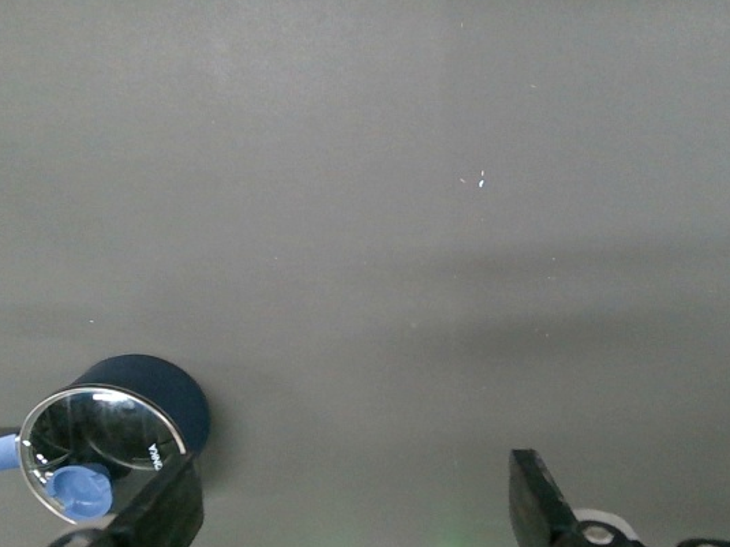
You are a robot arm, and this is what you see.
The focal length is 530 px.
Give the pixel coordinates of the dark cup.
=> <115, 430>
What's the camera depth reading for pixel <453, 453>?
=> 61.6 cm
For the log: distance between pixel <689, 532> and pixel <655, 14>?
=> 60.1 cm
